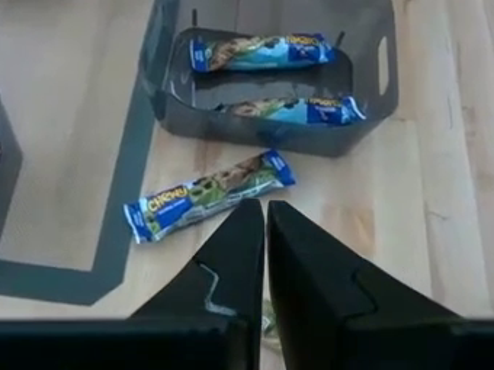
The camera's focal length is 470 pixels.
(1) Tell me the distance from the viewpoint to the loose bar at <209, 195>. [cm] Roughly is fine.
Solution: 37 cm.
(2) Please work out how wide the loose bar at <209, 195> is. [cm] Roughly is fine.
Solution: 3 cm.
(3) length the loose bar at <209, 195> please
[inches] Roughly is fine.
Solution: 5 in.
